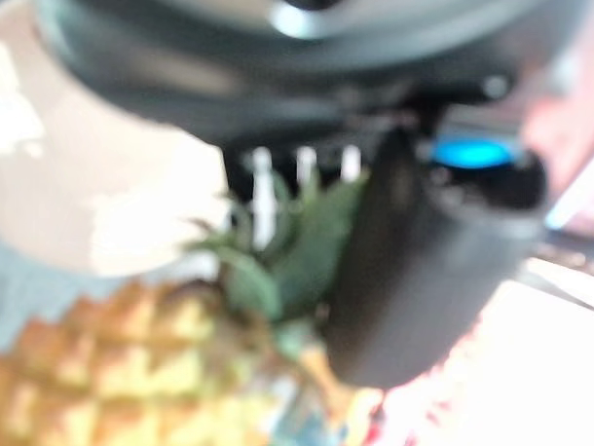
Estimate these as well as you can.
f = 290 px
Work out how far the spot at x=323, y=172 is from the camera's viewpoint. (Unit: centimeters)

Roughly 8.6 centimeters from the viewpoint.

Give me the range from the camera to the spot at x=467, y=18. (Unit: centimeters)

Close to 4.0 centimeters.

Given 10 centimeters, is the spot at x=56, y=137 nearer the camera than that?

no

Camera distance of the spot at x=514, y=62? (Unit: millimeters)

Approximately 44 millimeters.

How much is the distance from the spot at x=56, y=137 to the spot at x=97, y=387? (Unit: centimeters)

approx 14.8 centimeters

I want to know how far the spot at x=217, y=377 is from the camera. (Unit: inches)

3.2 inches, roughly.

